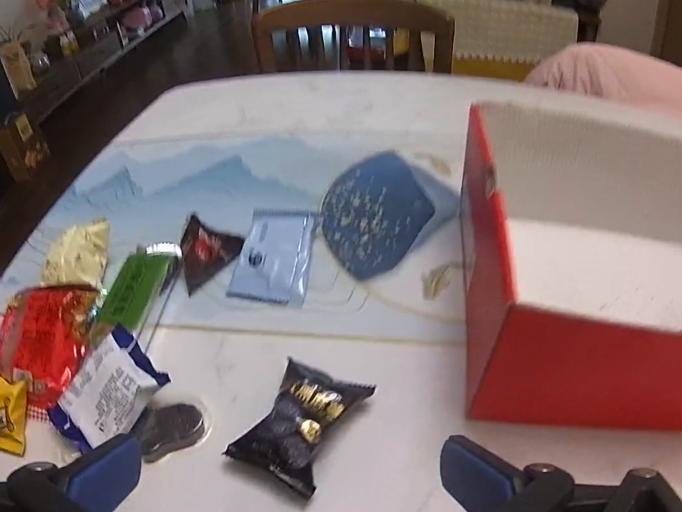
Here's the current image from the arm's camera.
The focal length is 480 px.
Q1. Point to a black packet, then give the depth in m.
A1. (306, 424), 0.257 meters

Q2. Point to a red bag, then give the depth in m.
A2. (44, 334), 0.312 meters

Q3. Give the pixel coordinates of a white-and-blue packet.
A3. (110, 389)

Q4. How much jaw opening does the light blue packet require?
A4. 0.054 meters

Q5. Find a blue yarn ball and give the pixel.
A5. Can't see any blue yarn ball

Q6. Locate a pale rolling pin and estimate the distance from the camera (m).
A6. No pale rolling pin in this image

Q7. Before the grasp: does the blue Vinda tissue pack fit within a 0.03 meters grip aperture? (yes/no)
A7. Can't see any blue Vinda tissue pack

